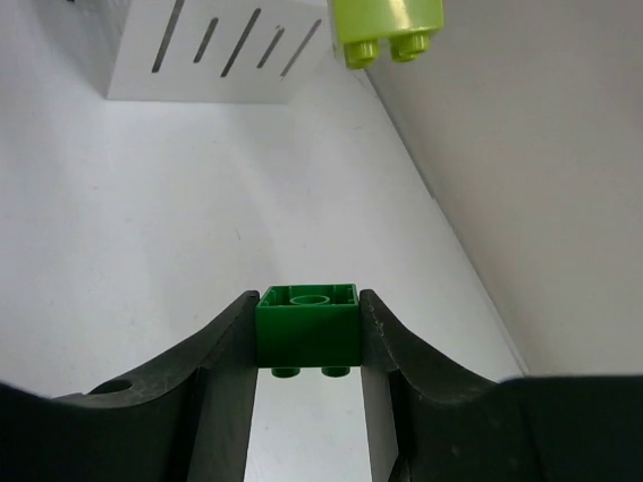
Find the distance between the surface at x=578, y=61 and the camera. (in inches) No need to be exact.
17 in

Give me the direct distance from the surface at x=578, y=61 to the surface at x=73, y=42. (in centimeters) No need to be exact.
46 cm

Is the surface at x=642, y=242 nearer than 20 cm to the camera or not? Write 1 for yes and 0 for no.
0

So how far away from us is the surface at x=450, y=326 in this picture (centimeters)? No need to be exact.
47 cm

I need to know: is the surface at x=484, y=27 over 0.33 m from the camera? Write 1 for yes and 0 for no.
1

